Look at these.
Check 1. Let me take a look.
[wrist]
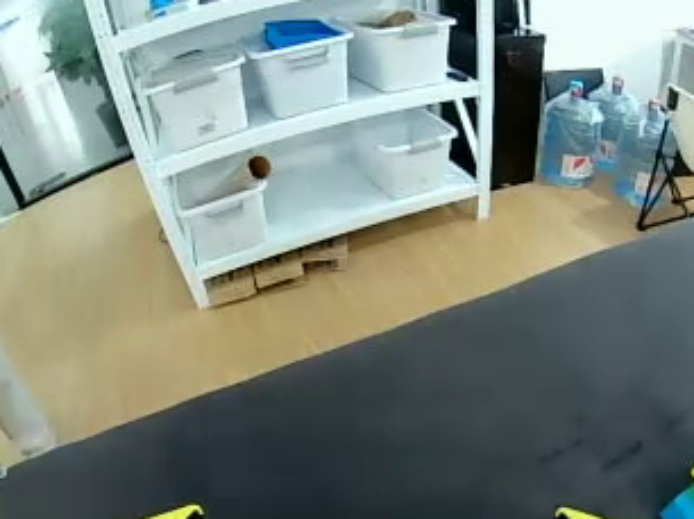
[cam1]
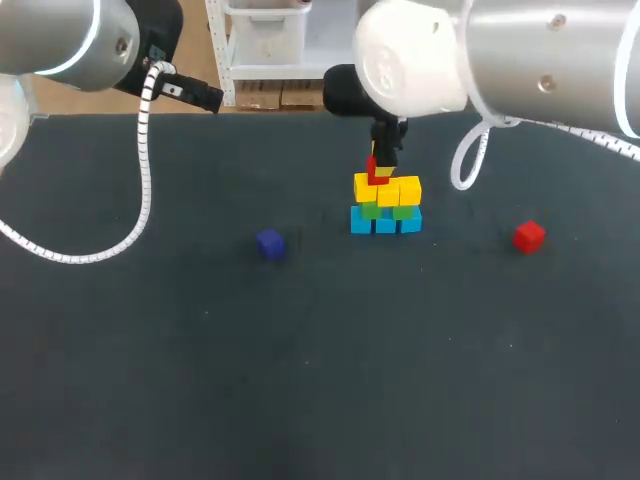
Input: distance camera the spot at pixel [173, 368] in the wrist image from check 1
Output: 1.44 m.
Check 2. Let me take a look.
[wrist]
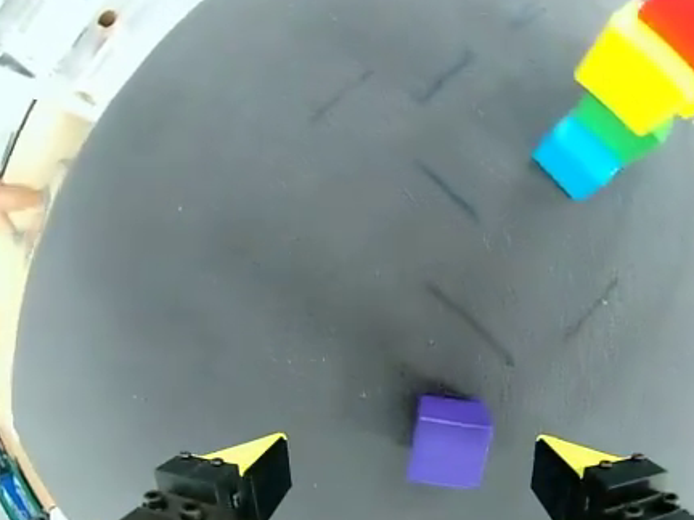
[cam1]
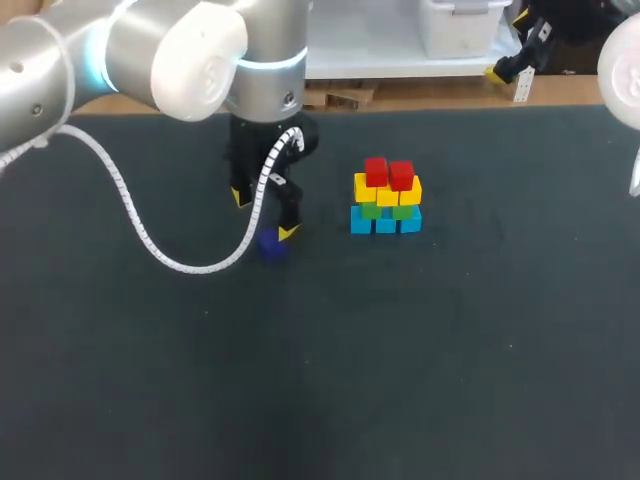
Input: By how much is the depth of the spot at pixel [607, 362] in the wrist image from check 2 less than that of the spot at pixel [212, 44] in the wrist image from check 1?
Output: 1.42 m.
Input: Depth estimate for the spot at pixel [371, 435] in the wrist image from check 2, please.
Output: 0.15 m.
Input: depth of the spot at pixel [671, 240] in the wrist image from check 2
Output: 0.12 m.
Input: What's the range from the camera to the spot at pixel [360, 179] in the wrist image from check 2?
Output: 0.16 m.
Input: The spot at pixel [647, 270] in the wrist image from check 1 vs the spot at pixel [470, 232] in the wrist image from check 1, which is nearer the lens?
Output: The spot at pixel [647, 270] in the wrist image from check 1.
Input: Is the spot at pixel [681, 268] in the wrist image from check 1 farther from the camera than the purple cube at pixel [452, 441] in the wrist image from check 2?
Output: Yes.
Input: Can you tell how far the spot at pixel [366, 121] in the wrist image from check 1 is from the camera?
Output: 1.72 m.
